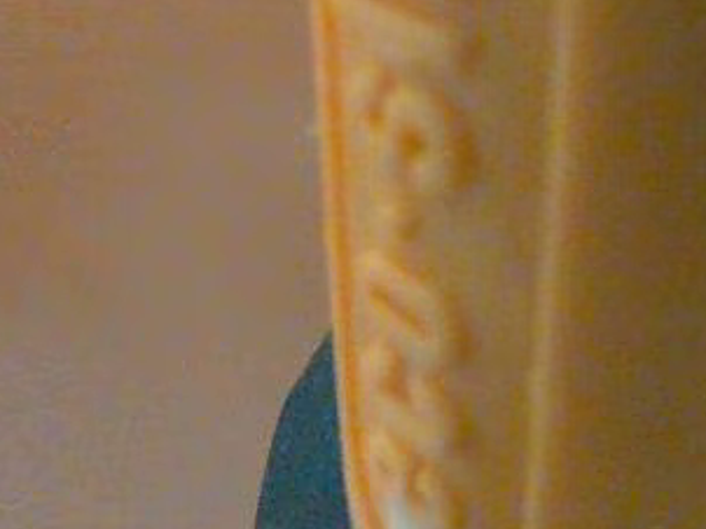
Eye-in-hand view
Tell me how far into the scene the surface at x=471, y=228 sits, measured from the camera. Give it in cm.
5.0 centimetres.

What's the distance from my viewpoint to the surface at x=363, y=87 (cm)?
5.2 centimetres.

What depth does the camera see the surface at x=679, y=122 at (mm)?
41 millimetres.

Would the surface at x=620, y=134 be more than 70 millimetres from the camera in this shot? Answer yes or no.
No.

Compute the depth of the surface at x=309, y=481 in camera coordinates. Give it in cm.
7.3 centimetres.

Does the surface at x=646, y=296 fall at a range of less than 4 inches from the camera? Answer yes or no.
Yes.

